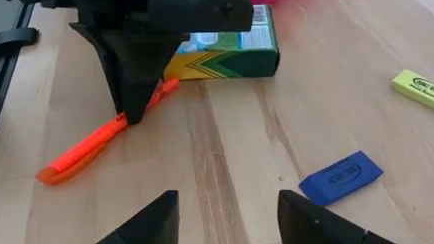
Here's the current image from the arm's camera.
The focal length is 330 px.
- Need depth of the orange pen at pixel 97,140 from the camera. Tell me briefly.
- Roughly 0.237 metres from the viewpoint.
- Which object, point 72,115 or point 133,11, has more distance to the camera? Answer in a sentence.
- Point 72,115 sits farther back.
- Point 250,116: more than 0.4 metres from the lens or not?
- no
